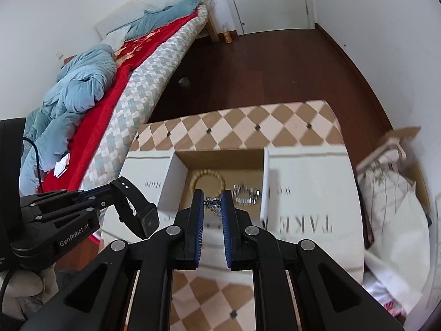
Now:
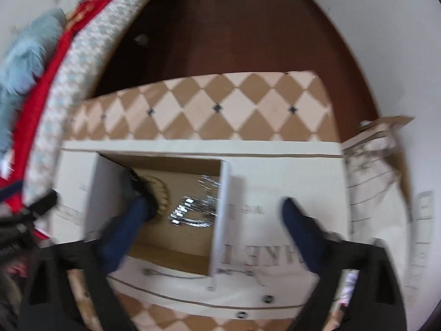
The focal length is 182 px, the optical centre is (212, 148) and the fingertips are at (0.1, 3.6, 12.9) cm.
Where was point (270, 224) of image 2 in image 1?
[297, 201]
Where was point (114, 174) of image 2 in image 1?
[182, 173]
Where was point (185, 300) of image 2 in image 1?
[229, 270]
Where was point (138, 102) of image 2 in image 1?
[197, 124]
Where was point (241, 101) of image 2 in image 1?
[274, 122]
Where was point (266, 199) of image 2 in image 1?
[293, 184]
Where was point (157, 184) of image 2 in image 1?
[215, 176]
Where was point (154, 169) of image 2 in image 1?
[212, 168]
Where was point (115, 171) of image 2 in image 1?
[182, 170]
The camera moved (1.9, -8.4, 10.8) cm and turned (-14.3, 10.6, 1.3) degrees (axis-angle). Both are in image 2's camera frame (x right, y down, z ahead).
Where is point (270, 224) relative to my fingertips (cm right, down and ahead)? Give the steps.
In image 1: (297, 201)
Lens distortion: large, but it mostly cancels out here
Without the rotation = (297, 201) rotated by (14.3, -10.6, -1.3) degrees = (257, 151)
Shift in y = 151 − 224 = -73 px
Pixels from centre = 151 − 148 = 3 px
Depth = (focal length × move down − pixels from centre × move ahead) ÷ shift = (182 × (-8.4) − 3 × 10.8) ÷ (-73) = (-1528.8 − 32.4) ÷ (-73) = -1561.2 ÷ (-73) = 21.4 cm
Right of the camera ≈ 7.6 cm
Down from the camera ≈ 9.9 cm
From the fingertips = (right, down, depth) − fingertips = (7.6, 9.9, 21.4) − (0.1, 3.6, 12.9) = (7.5, 6.3, 8.5) cm
Between the fingers? no
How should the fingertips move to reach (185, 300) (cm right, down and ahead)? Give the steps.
In image 1: (229, 270)
Lens distortion: too large to triangulate
Depth by eye ≈ 18.8 cm
Right of the camera ≈ -3.7 cm
Down from the camera ≈ 21.7 cm
From the fingertips = (right, down, depth) − fingertips = (-3.7, 21.7, 18.8) − (0.1, 3.6, 12.9) = (-3.8, 18.1, 5.9) cm
Between the fingers? no
